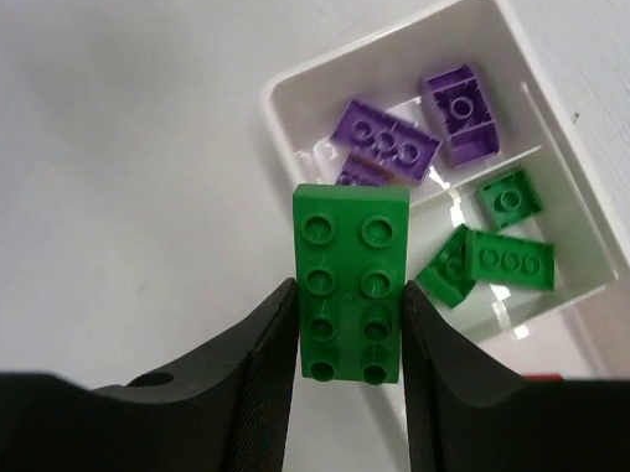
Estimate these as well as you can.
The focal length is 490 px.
Suppose the white tray @ (599, 326) gets nudged to the right in the picture; would it end up more centred? no
Say the white tray @ (599, 326) is blown rightward. Does it drift toward the middle or the edge of the image? the edge
With a depth crop keeping only points closer than some threshold, which of the green brick @ (509, 200) or the green lego @ (351, 229) could be kept while the other is removed? the green lego
If you stood opposite the camera facing the lens, which side is the green brick @ (509, 200) on, left or right? left
To nest the green lego @ (351, 229) onto the green brick @ (509, 200), which horizontal direction must the green lego @ (351, 229) move as the camera sees it: right or left? right
